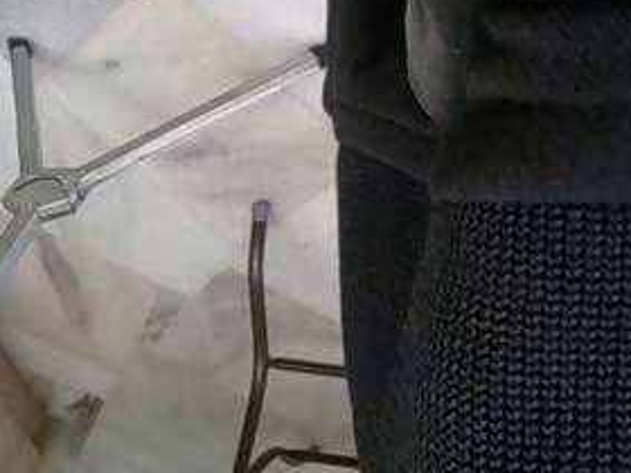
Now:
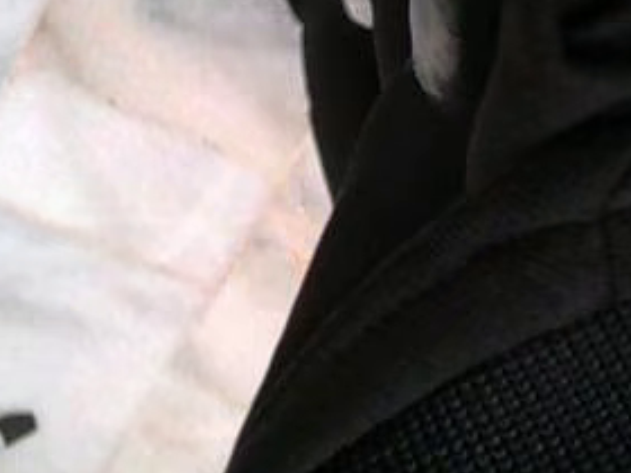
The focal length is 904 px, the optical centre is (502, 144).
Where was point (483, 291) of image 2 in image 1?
moved
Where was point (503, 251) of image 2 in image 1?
moved
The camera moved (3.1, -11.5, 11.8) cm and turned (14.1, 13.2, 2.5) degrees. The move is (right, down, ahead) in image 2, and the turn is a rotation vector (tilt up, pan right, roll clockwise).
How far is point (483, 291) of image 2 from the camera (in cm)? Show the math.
Match in image 1: it moved, so can't triangulate
Estimated depth ≈ 6.7 cm
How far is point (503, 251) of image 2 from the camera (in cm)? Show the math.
Match in image 1: it moved, so can't triangulate
Estimated depth ≈ 6.7 cm
